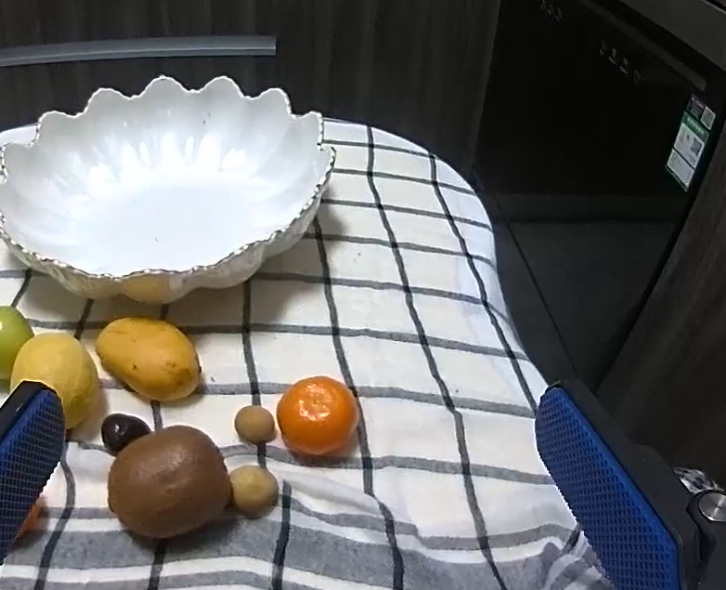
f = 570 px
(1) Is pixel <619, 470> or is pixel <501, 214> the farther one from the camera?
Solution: Pixel <501, 214>
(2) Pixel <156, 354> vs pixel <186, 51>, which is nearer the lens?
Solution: Pixel <156, 354>
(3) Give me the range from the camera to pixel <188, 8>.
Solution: 87.9 cm
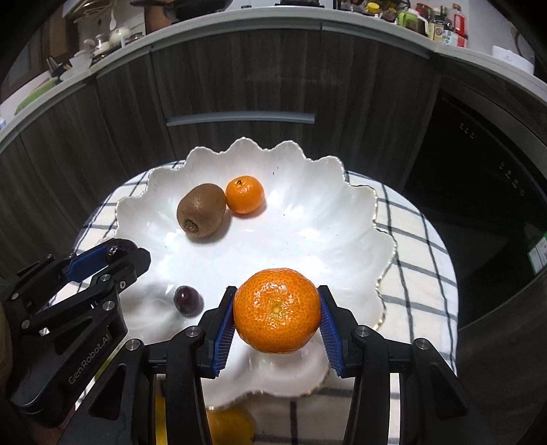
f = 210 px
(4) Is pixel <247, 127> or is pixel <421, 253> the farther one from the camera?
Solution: Pixel <247, 127>
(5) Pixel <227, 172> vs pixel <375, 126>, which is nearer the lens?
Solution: Pixel <227, 172>
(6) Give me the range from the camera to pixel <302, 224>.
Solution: 24.7 cm
